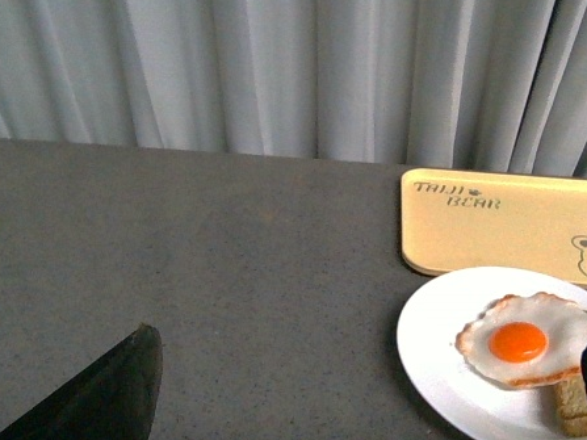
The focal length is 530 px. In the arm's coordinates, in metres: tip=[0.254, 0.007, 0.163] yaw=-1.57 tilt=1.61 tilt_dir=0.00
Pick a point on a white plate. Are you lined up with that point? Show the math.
White plate: pixel (453, 372)
Spot straight below the gripper: below the picture
Offset right in the picture ~ 0.102 m
Offset up in the picture ~ 0.231 m
Picture right, in the arm's axes = (cos(yaw), sin(yaw)) = (cos(-1.57), sin(-1.57)) = (0.001, -1.000)
Picture up, in the arm's axes = (-sin(yaw), cos(yaw)) = (1.000, 0.001)
Move = offset right * picture right + offset up * picture up = 0.102 * (0.001, -1.000) + 0.231 * (1.000, 0.001) = (0.231, -0.102) m
Target = tip + move = (0.254, 0.007) + (0.231, -0.102) = (0.485, -0.095) m
Distance to move = sqrt(0.231**2 + (-0.102)**2) = 0.253 m
Lined up (within 0.02 m)? 0.253 >= 0.02, so no
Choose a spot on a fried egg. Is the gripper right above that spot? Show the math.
Fried egg: pixel (521, 338)
Spot straight below the gripper: below the picture
Offset right in the picture ~ 0.156 m
Offset up in the picture ~ 0.244 m
Picture right, in the arm's axes = (cos(yaw), sin(yaw)) = (cos(-1.57), sin(-1.57)) = (0.001, -1.000)
Picture up, in the arm's axes = (-sin(yaw), cos(yaw)) = (1.000, 0.001)
Move = offset right * picture right + offset up * picture up = 0.156 * (0.001, -1.000) + 0.244 * (1.000, 0.001) = (0.244, -0.156) m
Target = tip + move = (0.254, 0.007) + (0.244, -0.156) = (0.498, -0.149) m
Distance to move = sqrt(0.244**2 + (-0.156)**2) = 0.290 m
Lined up (within 0.02 m)? 0.290 >= 0.02, so no
